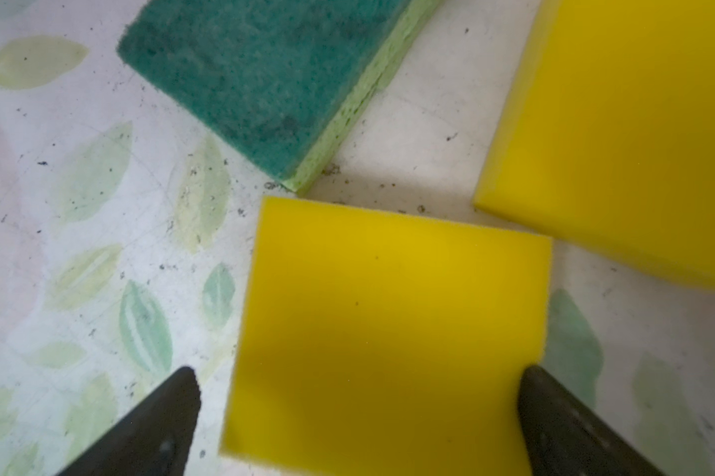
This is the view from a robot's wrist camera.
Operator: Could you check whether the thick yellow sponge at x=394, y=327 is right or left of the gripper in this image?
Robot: right
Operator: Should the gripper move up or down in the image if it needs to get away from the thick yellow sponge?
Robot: down
